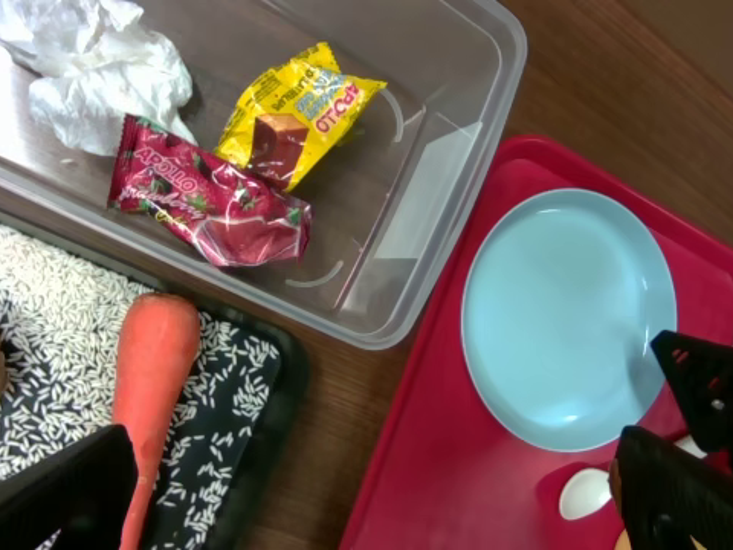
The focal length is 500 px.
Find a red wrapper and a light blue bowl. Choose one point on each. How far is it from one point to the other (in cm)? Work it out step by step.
Red wrapper: pixel (243, 222), depth ≈ 26.1 cm
Light blue bowl: pixel (568, 303), depth ≈ 37.0 cm
Difference across the image ≈ 21.9 cm
Depth difference = 37.0 − 26.1 = 10.9 cm
Distance = √(difference across the image² + depth difference²) = √(21.9² + 10.9²) = 24.5 cm
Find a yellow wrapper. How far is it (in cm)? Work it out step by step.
Position in the image: (304, 101)
Edges: (249, 169), (337, 61)
Size in the image = √((337 − 249)² + (169 − 61)²) = 139 px
Actual size ≈ 8.2 cm
Depth = focal length × actual size ÷ size in the image = 500 × 8.2 ÷ 139 = 29.5 cm
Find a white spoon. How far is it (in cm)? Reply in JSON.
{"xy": [585, 495], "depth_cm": 35.7}
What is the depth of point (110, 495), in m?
0.087
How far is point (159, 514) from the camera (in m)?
0.279
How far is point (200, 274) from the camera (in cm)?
22.4
